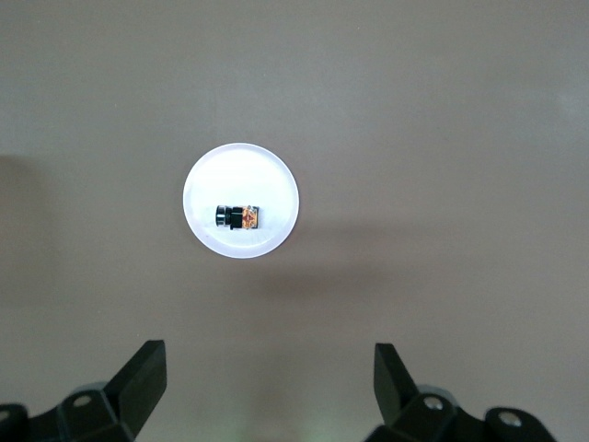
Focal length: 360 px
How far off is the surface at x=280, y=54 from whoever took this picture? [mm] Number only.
550
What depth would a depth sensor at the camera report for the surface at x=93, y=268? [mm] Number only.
604
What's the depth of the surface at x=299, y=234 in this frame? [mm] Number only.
594
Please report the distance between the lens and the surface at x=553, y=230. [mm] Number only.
588
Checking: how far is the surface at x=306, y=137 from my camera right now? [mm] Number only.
570
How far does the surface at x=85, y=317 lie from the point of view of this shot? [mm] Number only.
618
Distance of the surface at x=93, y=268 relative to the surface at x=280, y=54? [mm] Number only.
470
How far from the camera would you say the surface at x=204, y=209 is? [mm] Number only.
585
